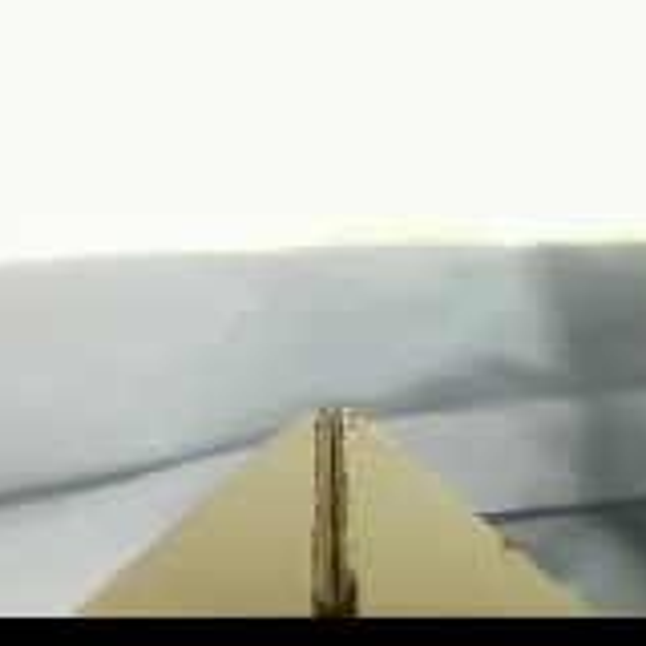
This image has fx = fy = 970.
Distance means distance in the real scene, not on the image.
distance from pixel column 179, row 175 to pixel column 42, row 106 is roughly 4.2 cm
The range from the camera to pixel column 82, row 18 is 23.7 cm.
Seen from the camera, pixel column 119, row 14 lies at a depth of 24.2 cm.
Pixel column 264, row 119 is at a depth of 27.6 cm.
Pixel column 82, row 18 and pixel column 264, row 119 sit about 6.0 cm from each other.
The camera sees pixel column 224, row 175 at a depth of 27.1 cm.
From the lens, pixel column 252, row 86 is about 27.1 cm away.
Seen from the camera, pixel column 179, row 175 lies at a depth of 26.3 cm.
